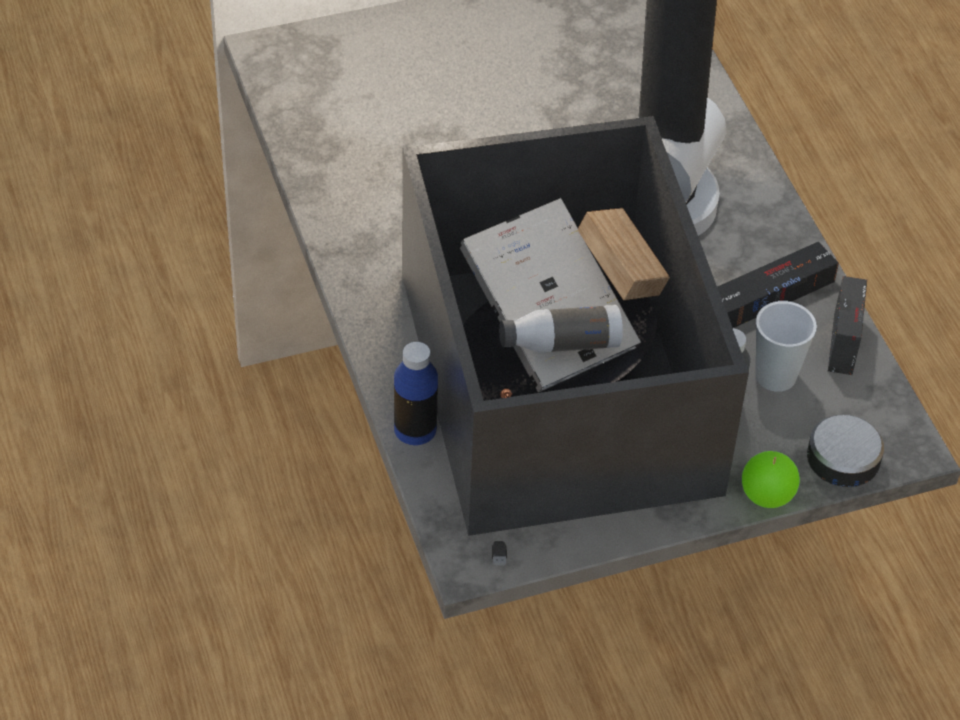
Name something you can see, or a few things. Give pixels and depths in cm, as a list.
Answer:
- cup [782,343]: 270.3 cm
- box [847,325]: 267.4 cm

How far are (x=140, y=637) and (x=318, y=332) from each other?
59.8 centimetres

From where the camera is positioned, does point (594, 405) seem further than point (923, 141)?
No

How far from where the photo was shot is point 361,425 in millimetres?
3526

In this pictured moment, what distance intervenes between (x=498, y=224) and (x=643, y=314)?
0.22 m

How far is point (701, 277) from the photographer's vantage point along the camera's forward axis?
2513 millimetres

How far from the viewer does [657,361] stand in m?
2.72

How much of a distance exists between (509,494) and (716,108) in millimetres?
607

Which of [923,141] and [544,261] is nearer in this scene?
[544,261]

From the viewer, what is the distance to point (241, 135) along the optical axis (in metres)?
3.22

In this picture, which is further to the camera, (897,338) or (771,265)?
(897,338)

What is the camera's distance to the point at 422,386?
8.374ft

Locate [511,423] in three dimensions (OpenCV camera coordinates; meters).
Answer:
(0.033, 0.067, 2.407)

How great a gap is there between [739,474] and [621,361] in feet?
0.62

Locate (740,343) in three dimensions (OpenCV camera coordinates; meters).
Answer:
(0.297, -0.019, 2.590)

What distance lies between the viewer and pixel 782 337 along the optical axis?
106.18 inches

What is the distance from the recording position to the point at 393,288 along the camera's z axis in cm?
278.4

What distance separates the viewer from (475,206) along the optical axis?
2.71 m
